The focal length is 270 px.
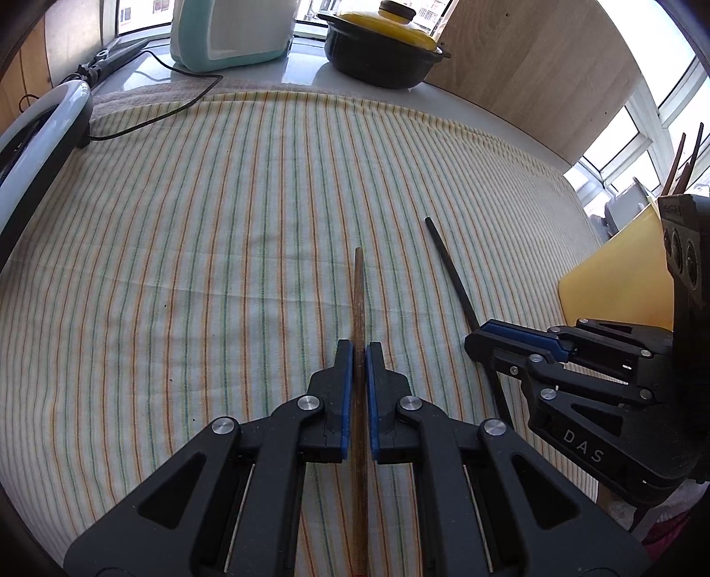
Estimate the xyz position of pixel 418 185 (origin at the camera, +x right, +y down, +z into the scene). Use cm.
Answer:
(4.9, -7.6, 20.5)

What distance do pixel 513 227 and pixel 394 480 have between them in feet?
0.772

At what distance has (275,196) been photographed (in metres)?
0.156

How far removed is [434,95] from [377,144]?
0.811 feet

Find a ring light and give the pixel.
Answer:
[31,147]

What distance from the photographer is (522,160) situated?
0.329 metres

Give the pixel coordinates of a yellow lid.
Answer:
(388,27)

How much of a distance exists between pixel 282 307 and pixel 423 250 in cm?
9.8

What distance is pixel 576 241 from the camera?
289mm

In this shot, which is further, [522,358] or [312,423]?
[522,358]

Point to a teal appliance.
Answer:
(231, 31)

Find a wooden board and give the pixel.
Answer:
(532, 66)

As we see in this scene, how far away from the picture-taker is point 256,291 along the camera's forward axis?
12.8 cm

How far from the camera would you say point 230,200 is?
0.144 meters

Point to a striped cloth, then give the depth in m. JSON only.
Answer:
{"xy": [221, 221], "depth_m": 0.136}

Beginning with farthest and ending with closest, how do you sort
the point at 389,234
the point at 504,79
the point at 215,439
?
the point at 504,79 → the point at 389,234 → the point at 215,439

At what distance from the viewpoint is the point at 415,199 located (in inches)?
7.72

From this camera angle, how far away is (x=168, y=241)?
0.121 m

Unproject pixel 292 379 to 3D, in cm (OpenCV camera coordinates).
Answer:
(-2.9, 4.4, 11.5)

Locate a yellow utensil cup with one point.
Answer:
(621, 279)

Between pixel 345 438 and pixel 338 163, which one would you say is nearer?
pixel 345 438

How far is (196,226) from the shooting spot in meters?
0.130

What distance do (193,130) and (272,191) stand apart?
3.67 inches
